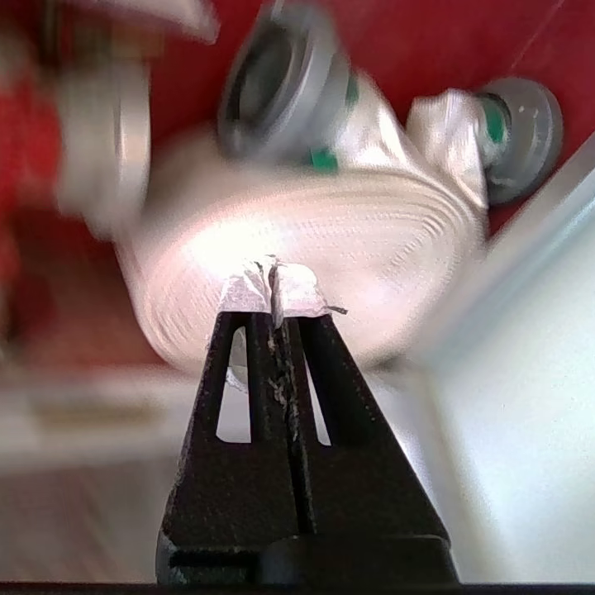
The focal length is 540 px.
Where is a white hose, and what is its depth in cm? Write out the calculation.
Position in the image: (380, 228)
Edges: (126, 232), (483, 217)
Apparent span = √((483 - 126)² + (232 - 217)²) = 357 px
True span ≈ 27.3 cm
Depth = focal length × true span / apparent span = 540 × 27.3 / 357 = 41.3 cm
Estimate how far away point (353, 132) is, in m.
0.35
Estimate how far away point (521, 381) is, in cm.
38.8
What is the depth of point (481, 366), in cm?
42.4
